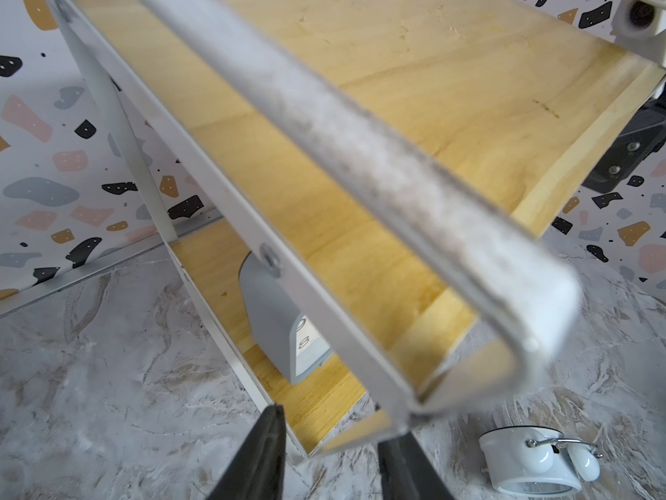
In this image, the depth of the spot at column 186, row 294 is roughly 38.9 centimetres.
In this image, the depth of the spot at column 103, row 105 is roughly 15.5 centimetres.
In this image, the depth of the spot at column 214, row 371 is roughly 34.0 centimetres.
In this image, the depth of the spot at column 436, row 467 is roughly 32.2 centimetres.
